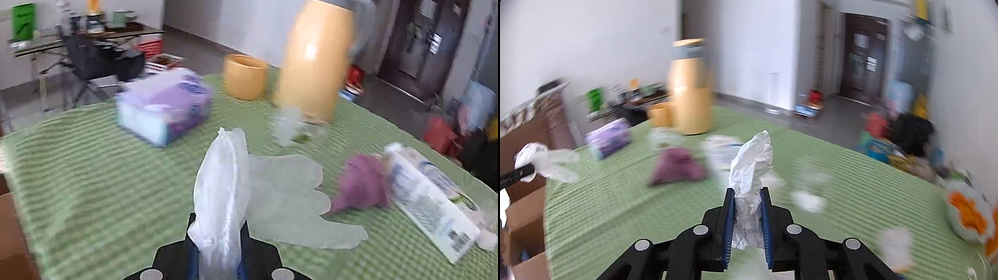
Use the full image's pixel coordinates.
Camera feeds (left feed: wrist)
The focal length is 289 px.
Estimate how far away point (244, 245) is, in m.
0.094
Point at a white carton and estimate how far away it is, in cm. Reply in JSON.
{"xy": [433, 209], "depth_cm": 32.4}
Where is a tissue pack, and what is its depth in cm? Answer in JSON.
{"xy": [164, 106], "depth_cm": 41.6}
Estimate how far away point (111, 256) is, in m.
0.262
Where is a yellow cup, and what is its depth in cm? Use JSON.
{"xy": [245, 76], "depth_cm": 59.3}
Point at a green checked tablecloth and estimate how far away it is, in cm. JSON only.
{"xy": [106, 190], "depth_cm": 33.4}
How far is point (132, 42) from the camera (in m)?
2.230
